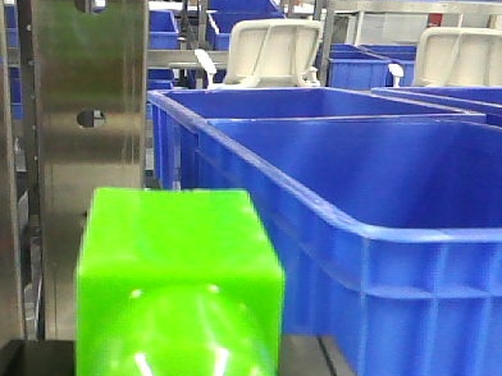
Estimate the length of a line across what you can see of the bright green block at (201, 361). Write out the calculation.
True span ≈ 2.8 cm
Endpoints: (77, 361), (275, 361)
Apparent span = 275 - 77 = 198 px
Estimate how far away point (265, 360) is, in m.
0.085
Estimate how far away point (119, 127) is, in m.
0.270
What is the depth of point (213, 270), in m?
0.089
